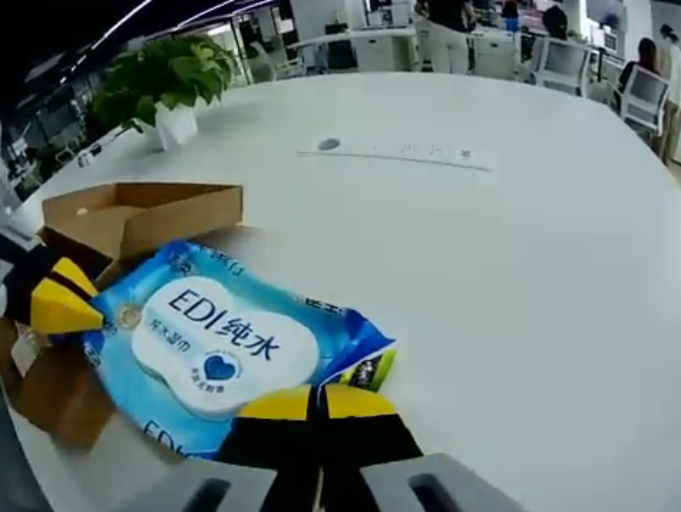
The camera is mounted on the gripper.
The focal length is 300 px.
Q: what is distance of the round white table @ (545,244) to the camera
A rough figure will do. Answer in a sentence.
A: The camera's distance to the round white table @ (545,244) comes out to 248 millimeters.
Q: what is distance of the soft blue wipes pack @ (214,343) to the camera
A rough figure will do. Answer in a sentence.
A: The camera's distance to the soft blue wipes pack @ (214,343) comes out to 140 millimeters.
Q: what is distance of the spot at (135,187) to the camera
A rough figure will do. Answer in a sentence.
A: The camera's distance to the spot at (135,187) comes out to 375 millimeters.
Q: what is distance of the spot at (379,314) to the camera
A rough figure will do. Answer in a sentence.
A: The camera's distance to the spot at (379,314) comes out to 227 millimeters.
Q: what is distance of the spot at (86,225) to the camera
A rough figure will do. Answer in a sentence.
A: The camera's distance to the spot at (86,225) comes out to 301 millimeters.
Q: what is distance of the spot at (387,353) to the camera
A rough figure will do. Answer in a sentence.
A: The camera's distance to the spot at (387,353) comes out to 195 millimeters.
Q: The spot at (532,165) is less than 200 millimeters from camera, true?
A: No
